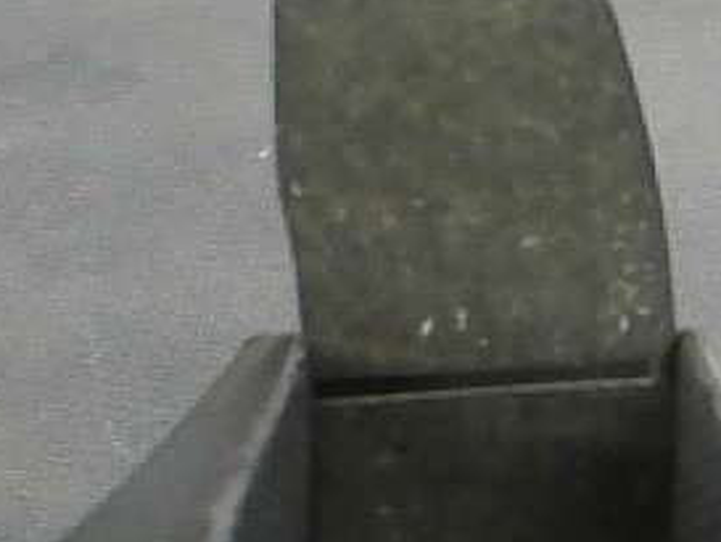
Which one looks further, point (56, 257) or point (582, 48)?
point (56, 257)

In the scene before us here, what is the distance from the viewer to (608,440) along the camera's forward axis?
119 mm

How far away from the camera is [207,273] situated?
51.5 cm

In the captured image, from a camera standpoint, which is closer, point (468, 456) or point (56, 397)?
point (468, 456)

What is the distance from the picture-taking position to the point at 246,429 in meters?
0.11

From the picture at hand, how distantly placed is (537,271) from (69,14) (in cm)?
59.7

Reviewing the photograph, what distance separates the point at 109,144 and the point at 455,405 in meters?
0.49

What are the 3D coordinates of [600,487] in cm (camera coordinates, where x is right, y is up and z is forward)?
(2.2, -2.0, 12.1)

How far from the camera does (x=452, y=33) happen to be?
4.52 inches

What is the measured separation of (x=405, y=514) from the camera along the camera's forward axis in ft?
0.40

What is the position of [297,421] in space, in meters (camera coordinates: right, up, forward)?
(-0.005, -0.013, 0.115)

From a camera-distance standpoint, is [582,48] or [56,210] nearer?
[582,48]

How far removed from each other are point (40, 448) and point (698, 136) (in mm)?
280

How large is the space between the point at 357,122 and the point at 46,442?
1.216 ft

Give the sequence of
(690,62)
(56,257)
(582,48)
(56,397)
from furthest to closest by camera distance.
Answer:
(690,62) → (56,257) → (56,397) → (582,48)

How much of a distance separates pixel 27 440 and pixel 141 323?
5.9 cm

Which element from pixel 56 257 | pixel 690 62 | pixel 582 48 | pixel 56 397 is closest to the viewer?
pixel 582 48

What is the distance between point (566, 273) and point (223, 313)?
1.271 feet

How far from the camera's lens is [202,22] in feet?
2.14

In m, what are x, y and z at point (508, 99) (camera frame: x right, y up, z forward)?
(0.013, 0.015, 0.116)

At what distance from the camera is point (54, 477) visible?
455 mm

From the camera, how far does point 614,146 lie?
0.379 feet

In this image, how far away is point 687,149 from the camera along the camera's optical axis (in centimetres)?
53.0
